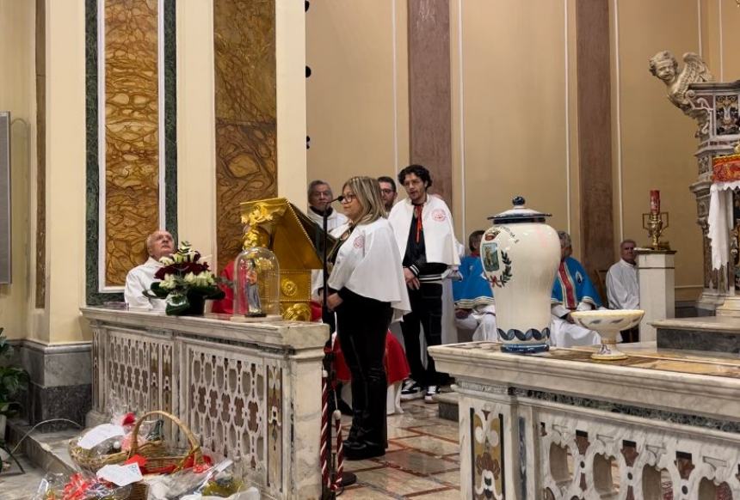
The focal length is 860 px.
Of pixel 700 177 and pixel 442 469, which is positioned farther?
pixel 700 177

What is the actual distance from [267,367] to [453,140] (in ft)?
20.7

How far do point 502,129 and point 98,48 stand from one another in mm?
5146

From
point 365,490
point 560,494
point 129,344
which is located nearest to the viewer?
point 560,494

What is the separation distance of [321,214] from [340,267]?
2.46 m

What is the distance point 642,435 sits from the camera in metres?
2.04

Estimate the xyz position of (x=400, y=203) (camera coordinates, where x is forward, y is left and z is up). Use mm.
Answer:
(7184, -256, 394)

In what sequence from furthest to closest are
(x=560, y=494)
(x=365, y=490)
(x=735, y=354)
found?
(x=365, y=490) > (x=735, y=354) > (x=560, y=494)

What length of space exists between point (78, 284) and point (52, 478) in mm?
2391

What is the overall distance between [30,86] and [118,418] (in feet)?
10.4

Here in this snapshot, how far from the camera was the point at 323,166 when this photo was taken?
8.81m

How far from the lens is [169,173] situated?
21.5ft

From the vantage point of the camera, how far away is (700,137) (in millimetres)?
8273

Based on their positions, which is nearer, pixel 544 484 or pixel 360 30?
pixel 544 484

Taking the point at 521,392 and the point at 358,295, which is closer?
the point at 521,392

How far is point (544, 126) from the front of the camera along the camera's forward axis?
10344 mm

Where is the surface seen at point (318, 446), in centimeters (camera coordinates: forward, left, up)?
(351, 21, -81)

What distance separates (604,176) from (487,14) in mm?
2484

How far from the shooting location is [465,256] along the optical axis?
837cm

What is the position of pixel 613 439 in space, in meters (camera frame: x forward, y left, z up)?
(2.11, -0.60, -0.47)

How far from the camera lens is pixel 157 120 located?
21.5 ft

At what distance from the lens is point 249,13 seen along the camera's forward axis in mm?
6855

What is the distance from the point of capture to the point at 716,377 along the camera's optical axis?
1837 mm
